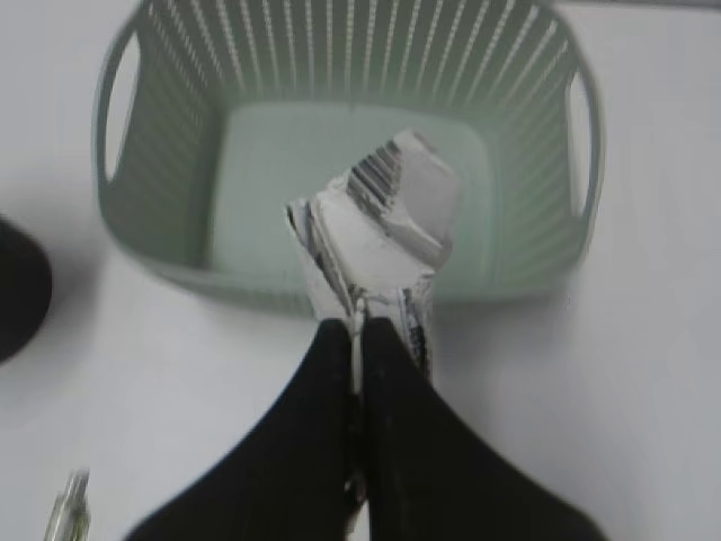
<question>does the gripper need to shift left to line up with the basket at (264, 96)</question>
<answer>yep</answer>
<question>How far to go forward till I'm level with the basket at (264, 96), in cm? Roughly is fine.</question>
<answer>23</answer>
